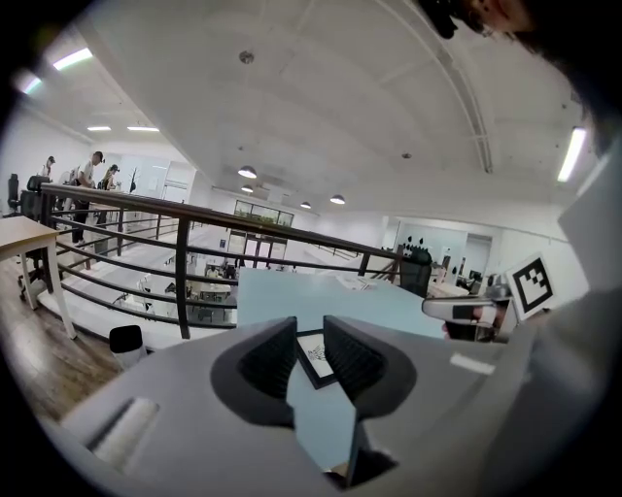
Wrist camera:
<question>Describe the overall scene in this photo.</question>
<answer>A gripper with two dark jaws points toward a light blue surface on an upper level of a bright, white-walled building. A dark railing runs across the view, with a lower floor visible beyond it. A few people stand in the background on the left, and lights hang from or are set into the white ceiling.</answer>
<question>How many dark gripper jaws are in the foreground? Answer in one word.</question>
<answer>Two</answer>
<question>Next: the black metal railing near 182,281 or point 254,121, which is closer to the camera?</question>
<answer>The black metal railing near 182,281.</answer>
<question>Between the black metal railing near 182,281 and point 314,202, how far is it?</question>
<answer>Approximately 680cm.</answer>
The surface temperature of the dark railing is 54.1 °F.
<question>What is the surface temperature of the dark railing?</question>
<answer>54.1 °F</answer>
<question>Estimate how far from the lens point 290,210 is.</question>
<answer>Approximately 711cm.</answer>
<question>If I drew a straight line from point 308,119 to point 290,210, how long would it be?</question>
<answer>Approximately 463cm.</answer>
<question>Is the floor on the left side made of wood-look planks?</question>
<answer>Yes, it is.</answer>
